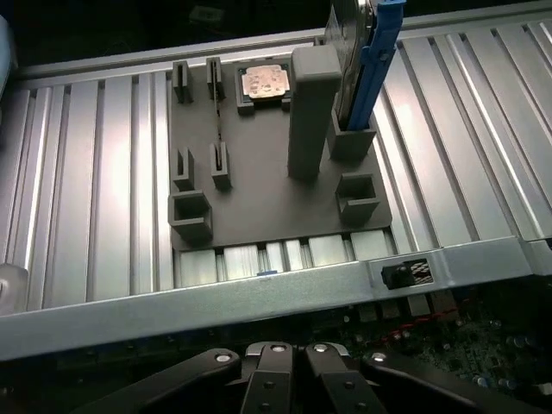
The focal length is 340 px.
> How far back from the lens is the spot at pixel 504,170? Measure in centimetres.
34.7 centimetres
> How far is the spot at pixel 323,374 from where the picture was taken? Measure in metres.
0.089 metres
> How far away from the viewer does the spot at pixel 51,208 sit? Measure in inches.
13.4 inches
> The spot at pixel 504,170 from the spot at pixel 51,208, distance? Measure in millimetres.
465 millimetres
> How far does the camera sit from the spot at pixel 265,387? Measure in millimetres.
83 millimetres
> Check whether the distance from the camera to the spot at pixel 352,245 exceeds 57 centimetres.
no
